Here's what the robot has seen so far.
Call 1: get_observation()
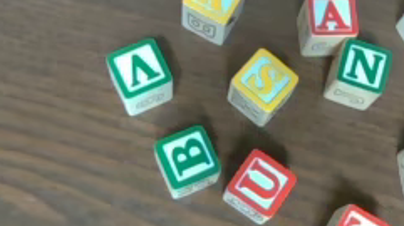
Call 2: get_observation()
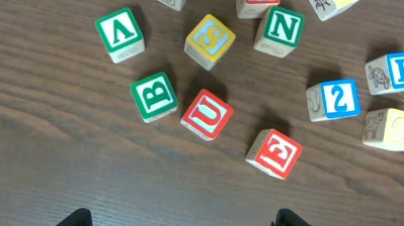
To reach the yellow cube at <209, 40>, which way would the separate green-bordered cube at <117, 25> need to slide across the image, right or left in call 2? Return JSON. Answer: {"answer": "right"}
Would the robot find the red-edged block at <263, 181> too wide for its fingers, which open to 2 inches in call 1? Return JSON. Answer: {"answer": false}
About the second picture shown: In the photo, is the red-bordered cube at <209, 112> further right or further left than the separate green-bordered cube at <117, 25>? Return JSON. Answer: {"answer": "right"}
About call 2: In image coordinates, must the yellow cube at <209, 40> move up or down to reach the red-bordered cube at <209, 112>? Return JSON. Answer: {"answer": "down"}
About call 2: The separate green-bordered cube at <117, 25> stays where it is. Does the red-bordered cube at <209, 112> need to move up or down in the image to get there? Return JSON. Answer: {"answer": "up"}
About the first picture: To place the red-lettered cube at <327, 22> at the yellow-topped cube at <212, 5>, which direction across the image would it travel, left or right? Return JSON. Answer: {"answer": "left"}
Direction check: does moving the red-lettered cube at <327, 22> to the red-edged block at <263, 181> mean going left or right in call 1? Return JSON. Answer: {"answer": "left"}
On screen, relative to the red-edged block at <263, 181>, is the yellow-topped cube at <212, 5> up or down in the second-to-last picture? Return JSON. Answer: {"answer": "up"}
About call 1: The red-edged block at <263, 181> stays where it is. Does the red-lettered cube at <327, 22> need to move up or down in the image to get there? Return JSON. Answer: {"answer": "down"}
